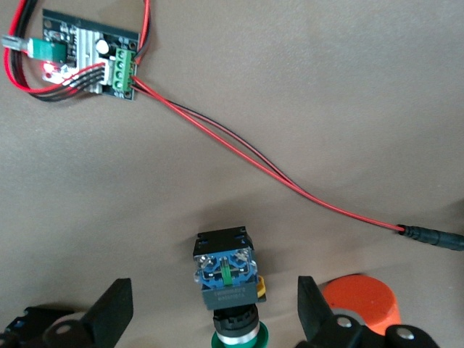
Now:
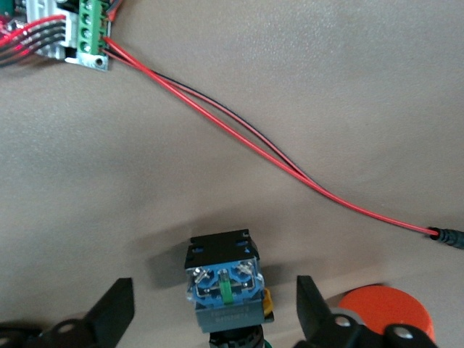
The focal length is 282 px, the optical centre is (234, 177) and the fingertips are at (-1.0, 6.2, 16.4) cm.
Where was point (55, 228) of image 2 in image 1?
[88, 225]
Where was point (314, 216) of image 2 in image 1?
[299, 215]
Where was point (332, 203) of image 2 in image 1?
[314, 204]
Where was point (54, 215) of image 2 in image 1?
[87, 215]
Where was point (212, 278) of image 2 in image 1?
[215, 264]
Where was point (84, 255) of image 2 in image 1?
[110, 248]
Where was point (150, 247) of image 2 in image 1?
[165, 240]
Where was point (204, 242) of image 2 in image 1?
[209, 236]
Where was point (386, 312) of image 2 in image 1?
[363, 297]
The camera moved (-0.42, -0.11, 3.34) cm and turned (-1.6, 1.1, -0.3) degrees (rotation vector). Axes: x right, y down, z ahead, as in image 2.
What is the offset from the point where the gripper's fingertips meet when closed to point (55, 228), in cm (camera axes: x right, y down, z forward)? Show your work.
Match in image 1: (88, 225)
Lens distortion: small
With the camera's turn undone = (88, 225) rotated by (1.6, -1.1, 0.3) degrees = (81, 217)
Parallax in x = 81 - 55 = 26 px
Pixels from centre = 81 - 234 = -153 px
Depth = (focal length · move right - pixels from centre · move ahead) / parallax = (282 · (-0.42) - (-153) · 3.34) / 26 = (-118.44 - (-511.02)) / 26 = 392.58 / 26 = 15.1 cm
Right of the camera = (x - centre x) · depth / focal length = (55 - 234) · 15.1 / 282 = -9.6 cm
Down from the camera = (y - centre y) · depth / focal length = (228 - 177) · 15.1 / 282 = 2.7 cm
Offset = (right, down, depth) - fingertips = (-9.6, 2.7, 15.1) - (-1.0, 6.2, 16.4) = (-8.6, -3.5, -1.3) cm
If I closed now, would that point be between the fingertips? no
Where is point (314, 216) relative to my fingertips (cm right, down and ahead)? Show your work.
Match in image 1: (299, 215)
Lens distortion: small
With the camera's turn undone = (299, 215) rotated by (1.6, -1.1, 0.3) degrees = (293, 207)
Parallax in x = 293 - 314 = -21 px
Pixels from centre = 293 - 234 = 59 px
Depth = (focal length · move right - pixels from centre · move ahead) / parallax = (282 · (-0.42) - 59 · 3.34) / (-21) = (-118.44 - 197.06) / (-21) = -315.5 / (-21) = 15.0 cm
Right of the camera = (x - centre x) · depth / focal length = (314 - 234) · 15.0 / 282 = 4.3 cm
Down from the camera = (y - centre y) · depth / focal length = (216 - 177) · 15.0 / 282 = 2.1 cm
Offset = (right, down, depth) - fingertips = (4.3, 2.1, 15.0) - (-1.0, 6.2, 16.4) = (5.3, -4.1, -1.4) cm
If I closed now, would that point be between the fingertips? no
